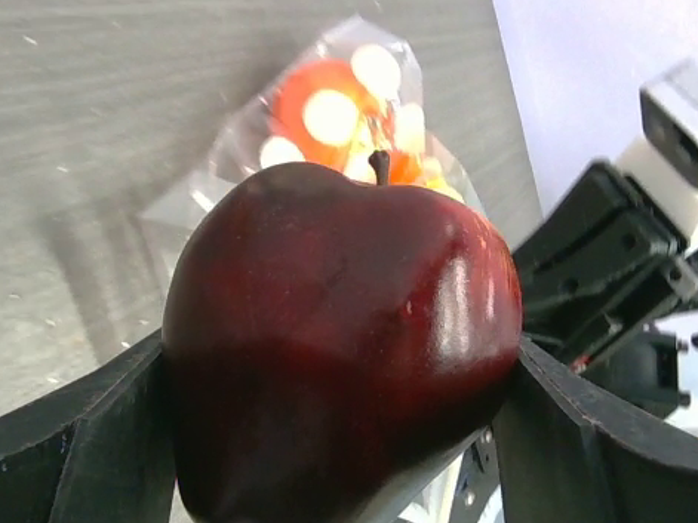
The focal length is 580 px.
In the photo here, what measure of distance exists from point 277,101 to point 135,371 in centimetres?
23.8

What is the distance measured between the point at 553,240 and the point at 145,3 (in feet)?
0.76

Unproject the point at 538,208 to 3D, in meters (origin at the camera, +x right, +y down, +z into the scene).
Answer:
(0.238, -0.067, 0.730)

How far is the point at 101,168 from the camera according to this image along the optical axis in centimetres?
25.3

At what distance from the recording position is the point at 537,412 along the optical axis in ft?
0.34

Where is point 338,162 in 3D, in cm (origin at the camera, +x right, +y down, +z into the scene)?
(-0.5, -5.2, 30.5)

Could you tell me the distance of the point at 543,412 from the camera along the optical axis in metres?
0.10

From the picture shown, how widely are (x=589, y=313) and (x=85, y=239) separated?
23.9 cm

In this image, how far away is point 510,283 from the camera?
0.11m

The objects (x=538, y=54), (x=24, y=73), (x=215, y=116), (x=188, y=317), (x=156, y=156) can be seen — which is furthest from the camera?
(x=538, y=54)

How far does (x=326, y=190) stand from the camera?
108mm

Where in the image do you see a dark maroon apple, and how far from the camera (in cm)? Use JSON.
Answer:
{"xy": [344, 362], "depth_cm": 9.7}

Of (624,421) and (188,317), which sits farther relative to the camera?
(188,317)

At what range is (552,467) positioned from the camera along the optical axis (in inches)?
3.77

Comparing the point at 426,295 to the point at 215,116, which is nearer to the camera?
the point at 426,295

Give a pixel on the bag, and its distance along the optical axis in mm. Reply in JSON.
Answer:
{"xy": [331, 110], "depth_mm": 304}

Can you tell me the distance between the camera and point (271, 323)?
0.327ft

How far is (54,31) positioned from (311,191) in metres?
0.20

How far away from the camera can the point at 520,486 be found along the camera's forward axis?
0.11 m
